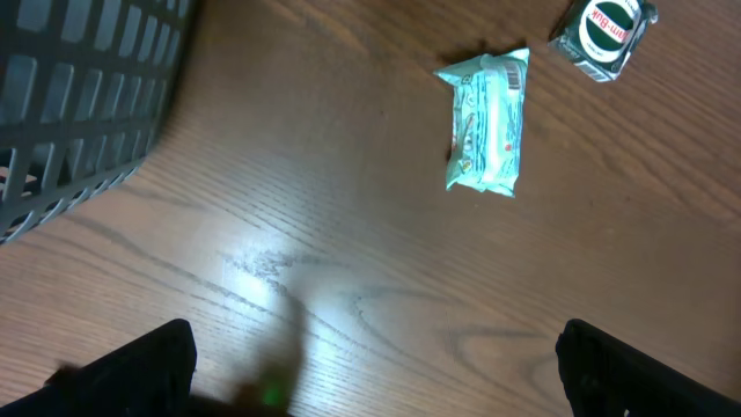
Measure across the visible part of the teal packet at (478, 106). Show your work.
Real span ~ 10.9 cm
Edge pixels: (471, 187), (483, 54)
Span in pixels = sqrt((483 - 471)**2 + (187 - 54)**2) = 134 px
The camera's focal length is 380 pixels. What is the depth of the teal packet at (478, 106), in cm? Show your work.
Distance = focal length * real span / span in pixels = 380 * 10.9 / 134 = 30.9 cm
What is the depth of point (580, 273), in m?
0.384
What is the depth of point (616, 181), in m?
0.365
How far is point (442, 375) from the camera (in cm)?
39.8
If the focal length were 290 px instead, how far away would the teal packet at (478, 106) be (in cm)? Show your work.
Distance = focal length * real span / span in pixels = 290 * 10.9 / 134 = 23.6 cm
